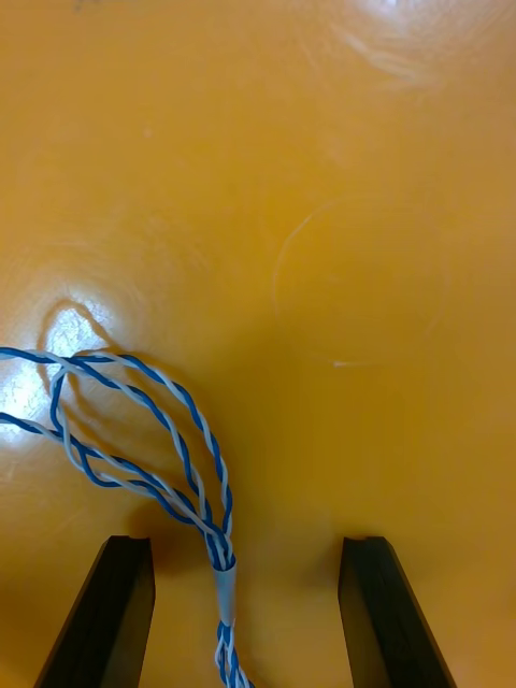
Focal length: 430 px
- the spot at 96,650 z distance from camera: 7.2 cm
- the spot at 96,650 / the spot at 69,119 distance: 9.2 cm
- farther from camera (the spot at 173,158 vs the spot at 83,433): the spot at 83,433
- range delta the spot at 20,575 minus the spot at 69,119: 3.9 cm
